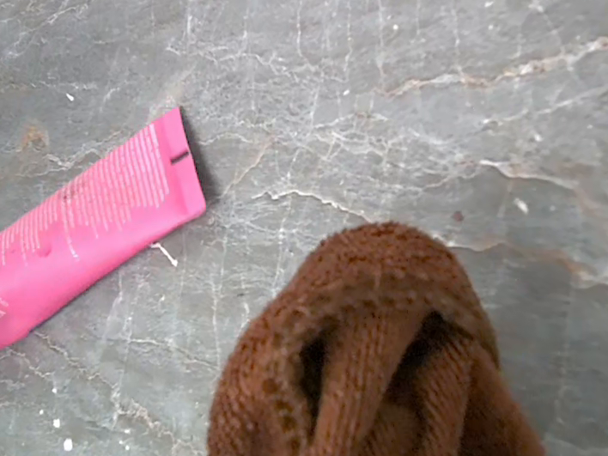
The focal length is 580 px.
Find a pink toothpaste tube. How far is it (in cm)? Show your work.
Position in the image: (136, 196)
Edges: (12, 225), (66, 303)
Size in pixels = sqrt((66 - 12)**2 + (303 - 225)**2) = 95 px
Actual size ~ 3.4 cm
Depth = focal length * actual size / size in pixels = 580 * 3.4 / 95 = 20.8 cm
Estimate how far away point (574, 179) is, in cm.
13.8
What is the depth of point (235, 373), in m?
0.092
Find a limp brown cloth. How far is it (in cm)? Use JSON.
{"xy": [376, 453], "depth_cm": 8.2}
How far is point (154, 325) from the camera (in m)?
0.193
